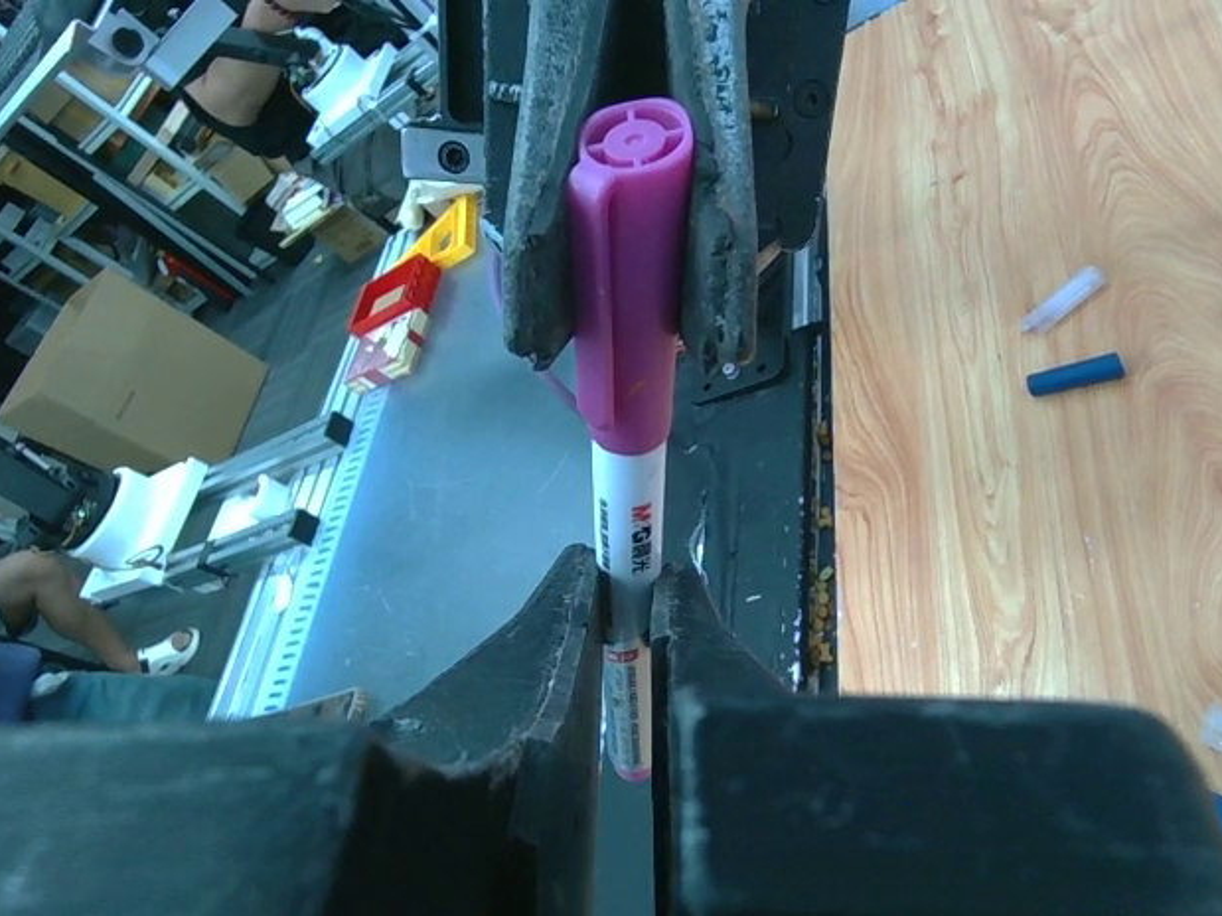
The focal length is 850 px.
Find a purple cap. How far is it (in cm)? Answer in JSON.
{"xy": [630, 176], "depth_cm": 8.4}
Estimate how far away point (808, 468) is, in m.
0.47
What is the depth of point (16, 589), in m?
2.50
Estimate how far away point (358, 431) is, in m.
0.84
